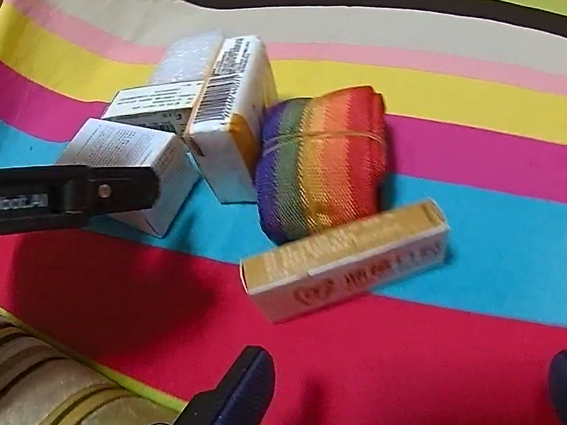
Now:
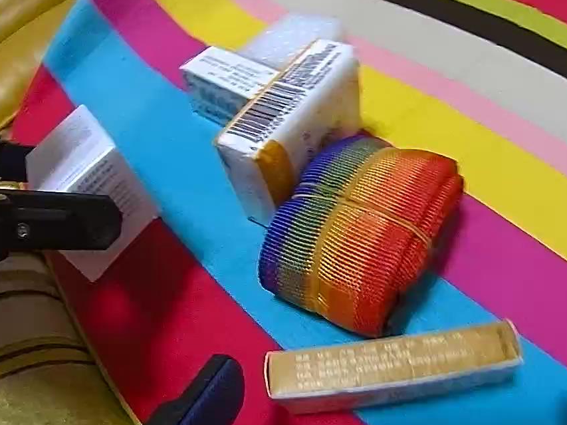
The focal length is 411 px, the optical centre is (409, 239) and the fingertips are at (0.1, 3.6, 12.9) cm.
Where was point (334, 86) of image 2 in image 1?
[258, 65]
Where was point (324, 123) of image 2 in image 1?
[260, 95]
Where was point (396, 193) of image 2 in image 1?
[342, 117]
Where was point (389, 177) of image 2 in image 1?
[330, 110]
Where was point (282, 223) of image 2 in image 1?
[266, 174]
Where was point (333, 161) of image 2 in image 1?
[282, 117]
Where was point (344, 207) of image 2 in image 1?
[309, 141]
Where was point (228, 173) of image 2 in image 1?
[201, 162]
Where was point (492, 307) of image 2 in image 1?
[447, 179]
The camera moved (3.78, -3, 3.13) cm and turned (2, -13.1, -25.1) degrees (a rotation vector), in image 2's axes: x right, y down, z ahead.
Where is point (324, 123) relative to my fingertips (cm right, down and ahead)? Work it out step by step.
Match in image 1: (260, 95)
Lens distortion: significant, but it mostly cancels in the depth
Corrected for the turn = (260, 95) rotated by (-2, 13.1, 25.1) degrees = (425, 88)
Shift in x = 425 - 324 = 101 px
Pixels from centre = 425 - 409 = 16 px
Depth = (focal length × move right - pixels from centre × move ahead) / shift = (411 × 3.78 - 16 × 3.13) / 101 = (1553.58 - 50.08) / 101 = 1503.5 / 101 = 14.9 cm
Right of the camera ≈ -3.2 cm
Down from the camera ≈ -4.4 cm
Offset = (right, down, depth) - fingertips = (-3.2, -4.4, 14.9) - (0.1, 3.6, 12.9) = (-3.3, -8.0, 2.0) cm
Between the fingers? no
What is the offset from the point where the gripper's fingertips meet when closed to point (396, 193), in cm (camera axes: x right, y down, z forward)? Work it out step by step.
Match in image 1: (342, 117)
Lens distortion: small
Corrected for the turn = (342, 117) rotated by (-2, 13.1, 25.1) degrees = (488, 135)
Shift in x = 488 - 396 = 92 px
Pixels from centre = 488 - 409 = 79 px
Depth = (focal length × move right - pixels from centre × move ahead) / shift = (411 × 3.78 - 79 × 3.13) / 92 = (1553.58 - 247.27) / 92 = 1306.31 / 92 = 14.2 cm
Right of the camera = (x - centre x) × depth / focal length = (396 - 409) × 14.2 / 411 = -0.4 cm
Down from the camera = (y - centre y) × depth / focal length = (193 - 239) × 14.2 / 411 = -1.6 cm
Offset = (right, down, depth) - fingertips = (-0.4, -1.6, 14.2) - (0.1, 3.6, 12.9) = (-0.5, -5.2, 1.3) cm
Between the fingers? no
